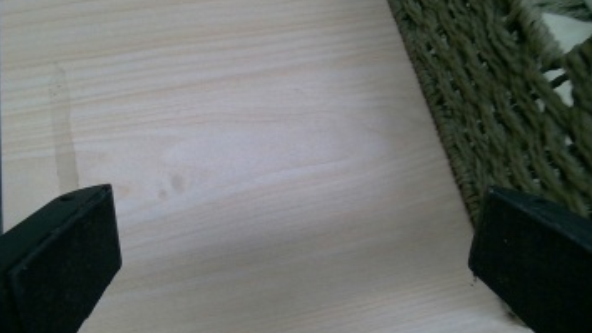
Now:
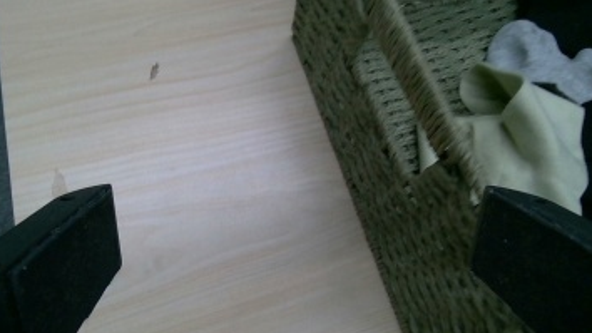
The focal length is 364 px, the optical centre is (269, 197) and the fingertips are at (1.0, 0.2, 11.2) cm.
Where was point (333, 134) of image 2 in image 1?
[413, 37]
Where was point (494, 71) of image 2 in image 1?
out of view
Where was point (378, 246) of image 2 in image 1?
[472, 180]
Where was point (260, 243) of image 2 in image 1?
[311, 167]
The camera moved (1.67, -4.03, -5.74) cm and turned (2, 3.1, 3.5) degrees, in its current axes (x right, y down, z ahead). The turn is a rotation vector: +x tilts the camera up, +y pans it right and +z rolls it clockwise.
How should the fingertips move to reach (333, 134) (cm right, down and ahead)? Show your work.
Same point in image 1: (413, 37)
Lens distortion: small
Corrected for the turn = (413, 37) rotated by (-2, -3.1, -3.5) degrees = (380, 47)
Parallax in y = 47 - 134 = -87 px
Pixels from centre = 47 - 197 = -150 px
Depth = (focal length * move down - pixels from centre * move ahead) / parallax = (364 * (-4.03) - (-150) * (-5.74)) / (-87) = (-1466.92 - 861) / (-87) = -2327.92 / (-87) = 26.8 cm
Right of the camera = (x - centre x) * depth / focal length = (333 - 269) * 26.8 / 364 = 4.7 cm
Down from the camera = (y - centre y) * depth / focal length = (134 - 197) * 26.8 / 364 = -4.6 cm
Offset = (right, down, depth) - fingertips = (4.7, -4.6, 26.8) - (1.0, 0.2, 11.2) = (3.7, -4.8, 15.6) cm
Would closing now pinch that exact spot? no
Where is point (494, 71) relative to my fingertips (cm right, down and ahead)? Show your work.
Same point in image 1: out of view, so can't triangulate
Depth by eye ≈ 24.9 cm
Right of the camera ≈ 15.5 cm
Down from the camera ≈ -8.8 cm
Offset = (right, down, depth) - fingertips = (15.5, -8.8, 24.9) - (1.0, 0.2, 11.2) = (14.5, -9.0, 13.7) cm
Would closing now pinch that exact spot? no
